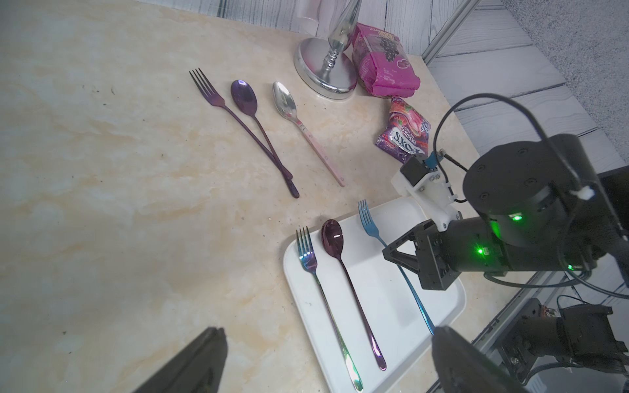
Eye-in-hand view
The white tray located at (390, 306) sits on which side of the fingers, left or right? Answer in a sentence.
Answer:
For the white tray located at (390, 306), it's right.
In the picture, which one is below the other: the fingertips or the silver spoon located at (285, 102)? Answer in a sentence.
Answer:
In the picture, the fingertips are below the silver spoon located at (285, 102).
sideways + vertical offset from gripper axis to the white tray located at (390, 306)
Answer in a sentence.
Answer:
The in-plane displacement from the gripper axis to the white tray located at (390, 306) amounts to 10.8 cm to the right and 19.4 cm down.
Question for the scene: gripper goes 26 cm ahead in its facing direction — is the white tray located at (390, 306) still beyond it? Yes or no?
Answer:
no
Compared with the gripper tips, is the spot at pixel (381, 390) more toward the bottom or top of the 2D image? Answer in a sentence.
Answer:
The spot at pixel (381, 390) is nearer the bottom of the 2D image than the gripper tips.
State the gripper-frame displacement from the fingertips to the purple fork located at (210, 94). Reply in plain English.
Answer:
16.5 cm to the left, 7.4 cm up and 30.7 cm forward from the fingertips.
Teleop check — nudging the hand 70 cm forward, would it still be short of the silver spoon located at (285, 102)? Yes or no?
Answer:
no
